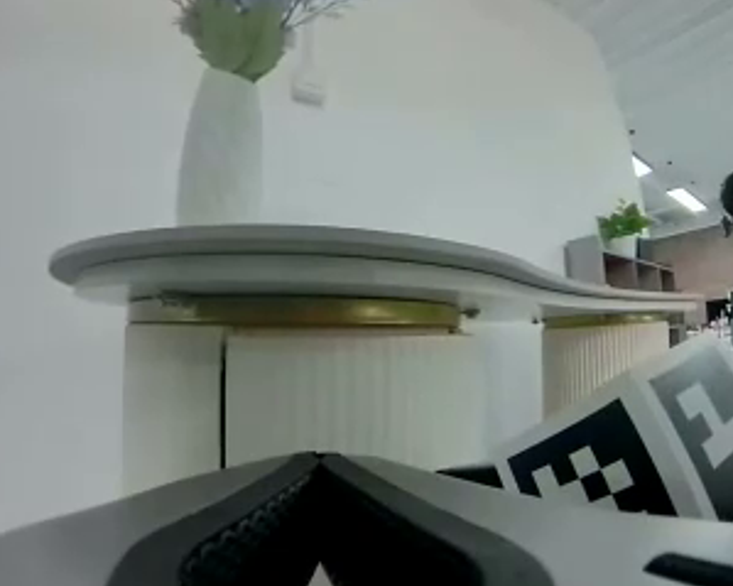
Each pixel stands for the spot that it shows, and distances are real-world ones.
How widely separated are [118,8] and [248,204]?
2.952 feet

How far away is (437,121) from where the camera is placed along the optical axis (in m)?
1.100

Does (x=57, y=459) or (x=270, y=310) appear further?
(x=57, y=459)

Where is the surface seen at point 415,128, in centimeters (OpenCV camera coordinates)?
(15.4, -48.9, 104.8)

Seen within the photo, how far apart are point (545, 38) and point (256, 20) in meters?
2.016

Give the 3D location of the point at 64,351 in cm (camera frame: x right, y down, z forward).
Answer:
(-56.8, 12.2, 56.6)

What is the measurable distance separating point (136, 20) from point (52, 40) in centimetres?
21.3

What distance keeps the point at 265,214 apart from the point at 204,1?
0.553 metres

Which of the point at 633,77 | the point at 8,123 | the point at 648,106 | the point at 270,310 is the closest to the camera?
the point at 270,310

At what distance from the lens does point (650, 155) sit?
3.759 m

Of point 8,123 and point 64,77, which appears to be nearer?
point 8,123

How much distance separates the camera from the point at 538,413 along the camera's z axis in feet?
3.853

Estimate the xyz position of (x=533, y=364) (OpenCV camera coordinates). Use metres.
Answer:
(0.550, 0.236, 1.185)

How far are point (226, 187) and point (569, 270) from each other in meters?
1.356

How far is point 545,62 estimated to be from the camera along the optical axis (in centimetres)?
155.0

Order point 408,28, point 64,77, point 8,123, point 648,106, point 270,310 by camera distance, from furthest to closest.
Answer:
point 648,106 > point 408,28 > point 64,77 > point 8,123 > point 270,310

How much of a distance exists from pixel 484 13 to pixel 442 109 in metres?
0.734

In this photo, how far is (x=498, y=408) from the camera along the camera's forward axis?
109.0cm

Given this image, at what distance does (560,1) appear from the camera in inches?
71.43

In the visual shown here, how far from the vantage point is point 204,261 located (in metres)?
0.192

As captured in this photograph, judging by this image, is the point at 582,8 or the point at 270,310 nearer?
the point at 270,310

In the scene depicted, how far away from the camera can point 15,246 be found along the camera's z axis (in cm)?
53.0

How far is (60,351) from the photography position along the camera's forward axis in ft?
1.841
